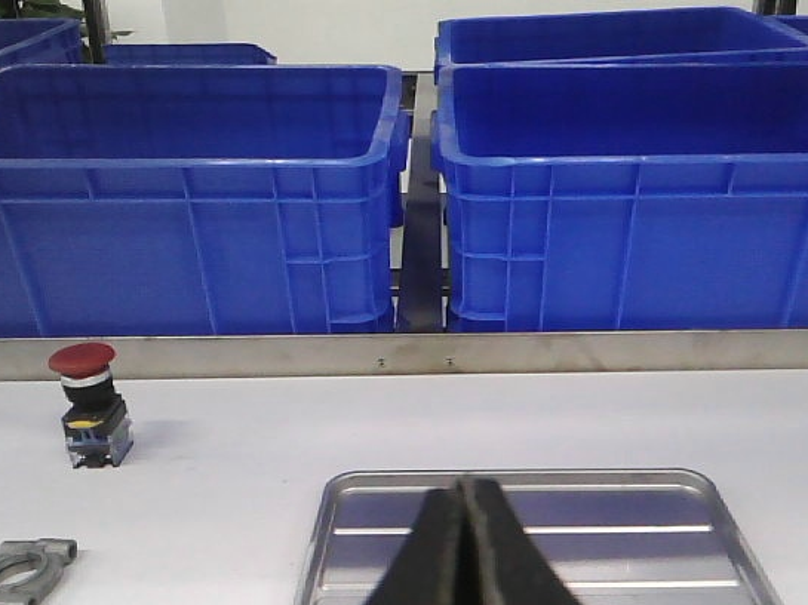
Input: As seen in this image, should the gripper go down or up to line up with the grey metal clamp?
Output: down
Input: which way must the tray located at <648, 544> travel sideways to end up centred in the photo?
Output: left
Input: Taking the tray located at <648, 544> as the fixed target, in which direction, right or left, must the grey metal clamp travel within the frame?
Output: right
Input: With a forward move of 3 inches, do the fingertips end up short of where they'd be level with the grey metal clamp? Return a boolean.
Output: true
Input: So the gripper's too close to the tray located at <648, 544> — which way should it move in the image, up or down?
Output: up
